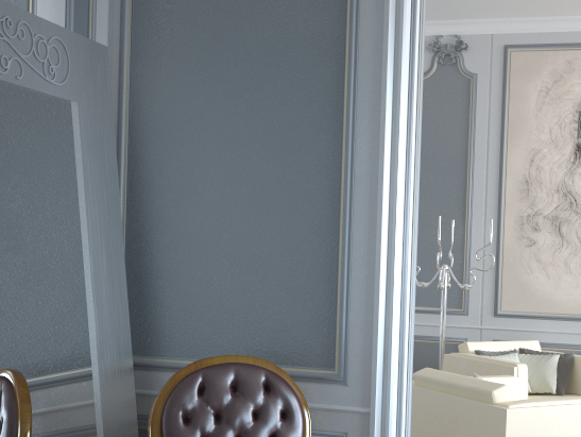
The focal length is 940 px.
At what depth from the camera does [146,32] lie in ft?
10.5

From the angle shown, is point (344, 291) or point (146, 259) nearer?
point (344, 291)

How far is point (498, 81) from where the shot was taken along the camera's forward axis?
6417mm

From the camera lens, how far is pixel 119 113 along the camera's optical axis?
10.5 ft

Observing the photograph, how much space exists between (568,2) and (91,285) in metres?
4.12

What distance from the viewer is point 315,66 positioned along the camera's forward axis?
2996 millimetres

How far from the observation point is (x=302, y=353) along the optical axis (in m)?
2.97

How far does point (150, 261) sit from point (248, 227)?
0.36 metres

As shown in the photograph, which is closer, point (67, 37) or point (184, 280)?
point (67, 37)

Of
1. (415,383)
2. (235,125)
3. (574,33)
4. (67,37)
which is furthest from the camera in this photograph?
(574,33)

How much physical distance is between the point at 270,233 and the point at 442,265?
3129mm

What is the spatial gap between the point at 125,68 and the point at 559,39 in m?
3.95

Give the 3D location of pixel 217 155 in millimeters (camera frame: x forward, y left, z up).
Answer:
(3089, 237, 202)

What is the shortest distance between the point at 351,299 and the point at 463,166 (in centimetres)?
372

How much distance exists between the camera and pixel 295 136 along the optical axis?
301cm

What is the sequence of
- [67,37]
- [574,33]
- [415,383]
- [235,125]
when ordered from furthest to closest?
[574,33] > [415,383] > [235,125] > [67,37]

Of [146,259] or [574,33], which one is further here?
[574,33]

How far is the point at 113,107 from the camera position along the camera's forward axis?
126 inches

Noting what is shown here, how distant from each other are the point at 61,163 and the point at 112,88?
0.51m

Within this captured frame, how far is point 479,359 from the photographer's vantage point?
548cm

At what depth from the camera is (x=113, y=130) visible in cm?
308

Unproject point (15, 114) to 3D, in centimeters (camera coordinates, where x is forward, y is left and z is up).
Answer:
(260, 74, 28)

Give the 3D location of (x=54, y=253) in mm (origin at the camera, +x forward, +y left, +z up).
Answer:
(2711, 671, -101)
